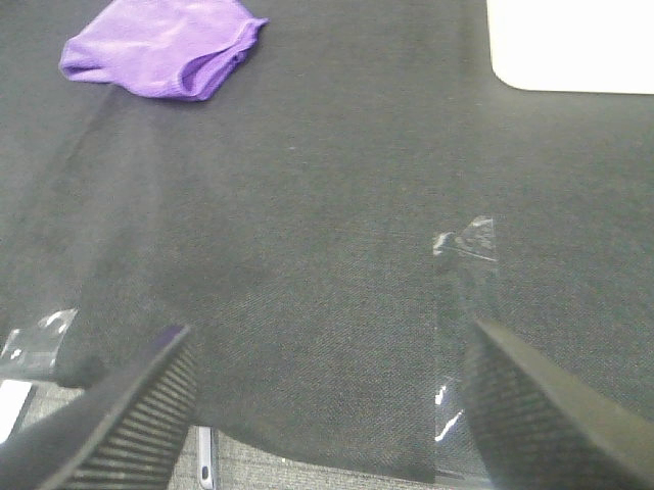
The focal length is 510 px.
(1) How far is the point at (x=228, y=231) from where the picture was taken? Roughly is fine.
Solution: 38 cm
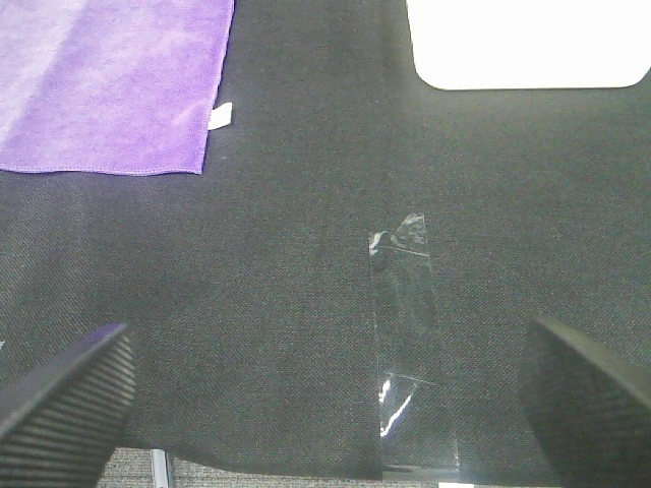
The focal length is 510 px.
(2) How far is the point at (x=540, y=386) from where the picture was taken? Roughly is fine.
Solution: 11 cm
